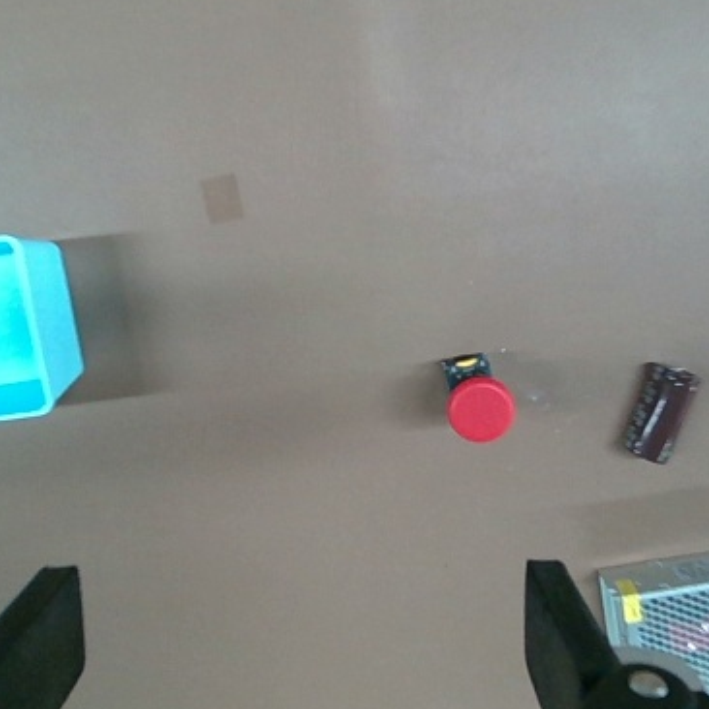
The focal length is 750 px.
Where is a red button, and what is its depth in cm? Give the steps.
Pixel: (479, 403)
Opposite edges: (448, 409), (514, 409)
Span in the image = 514 - 448 = 66 px
True span: about 3.8 cm
Depth = focal length * true span / span in the image = 750 * 3.8 / 66 = 43.2 cm
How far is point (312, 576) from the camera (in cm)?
53.0
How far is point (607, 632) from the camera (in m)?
0.53
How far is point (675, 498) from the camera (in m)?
0.52
